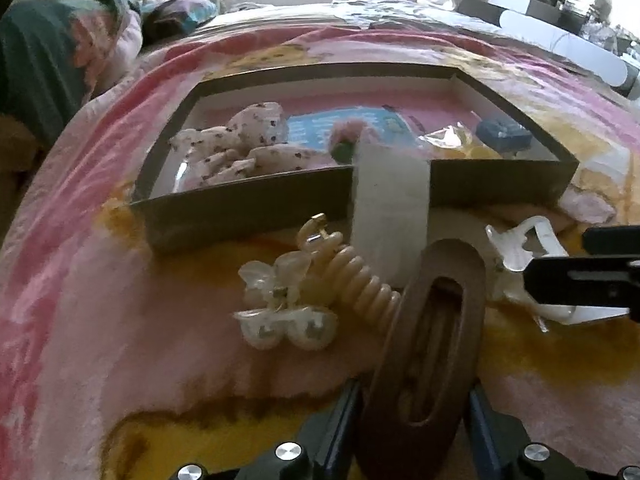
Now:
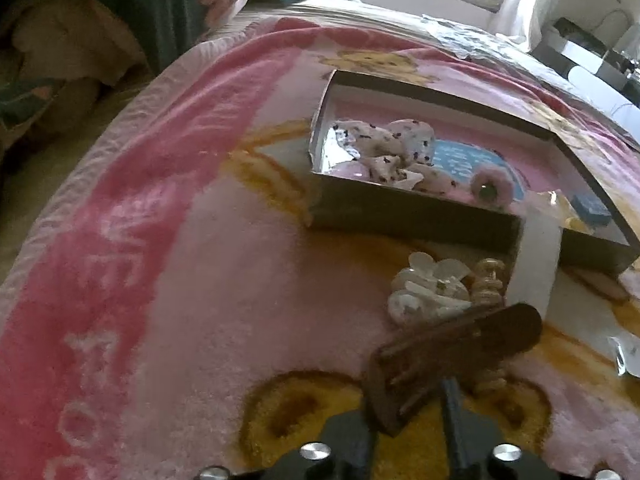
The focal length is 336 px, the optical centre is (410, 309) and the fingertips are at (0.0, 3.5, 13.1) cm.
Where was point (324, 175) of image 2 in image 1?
[140, 202]
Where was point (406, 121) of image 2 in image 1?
[250, 108]
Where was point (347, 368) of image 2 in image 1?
[172, 403]
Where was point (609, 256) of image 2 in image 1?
[536, 180]
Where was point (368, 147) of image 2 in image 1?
[209, 151]
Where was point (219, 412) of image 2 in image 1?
[87, 465]
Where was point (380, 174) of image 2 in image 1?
[199, 177]
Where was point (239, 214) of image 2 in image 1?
[101, 265]
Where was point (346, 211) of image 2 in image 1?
[172, 230]
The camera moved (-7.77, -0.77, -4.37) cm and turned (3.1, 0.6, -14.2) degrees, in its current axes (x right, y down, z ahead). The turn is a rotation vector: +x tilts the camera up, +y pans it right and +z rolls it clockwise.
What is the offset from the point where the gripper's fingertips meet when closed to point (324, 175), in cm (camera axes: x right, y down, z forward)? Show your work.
In image 1: (140, 202)
Lens distortion: too large to triangulate
Estimated depth ≈ 17.0 cm
Right of the camera ≈ -4.7 cm
Down from the camera ≈ -7.3 cm
From the fingertips = (right, down, depth) - fingertips = (-4.7, -7.3, 17.0) - (0.0, 3.5, 13.1) = (-4.7, -10.8, 3.9) cm
Would the fingertips close on that exact spot? no
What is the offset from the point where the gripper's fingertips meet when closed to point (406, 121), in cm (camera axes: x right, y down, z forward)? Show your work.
In image 1: (250, 108)
Lens distortion: too large to triangulate
Estimated depth ≈ 24.1 cm
Right of the camera ≈ -0.3 cm
Down from the camera ≈ -15.1 cm
From the fingertips = (right, down, depth) - fingertips = (-0.3, -15.1, 24.1) - (0.0, 3.5, 13.1) = (-0.3, -18.6, 11.0) cm
Would the fingertips close on that exact spot? no
